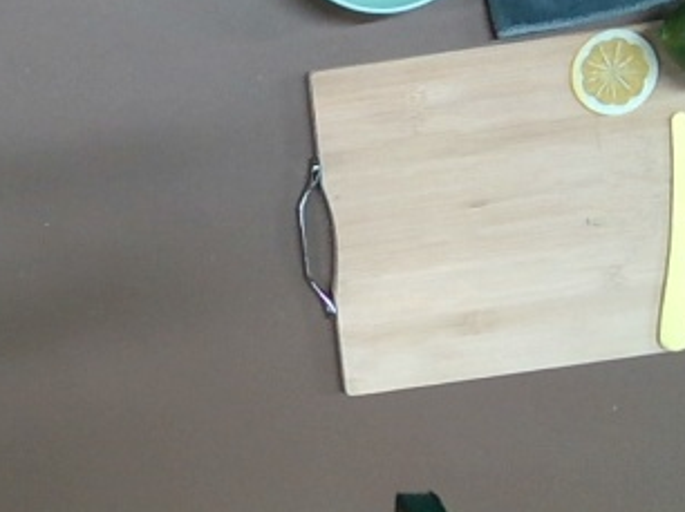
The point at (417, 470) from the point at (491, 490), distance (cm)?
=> approx. 6.0 centimeters
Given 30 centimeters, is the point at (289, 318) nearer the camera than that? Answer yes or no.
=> no
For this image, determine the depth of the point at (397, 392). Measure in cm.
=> approx. 65.8 centimeters
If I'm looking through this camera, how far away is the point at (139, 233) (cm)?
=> approx. 59.5 centimeters
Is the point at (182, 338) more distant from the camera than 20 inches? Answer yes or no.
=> yes
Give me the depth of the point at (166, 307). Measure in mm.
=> approx. 612 millimeters
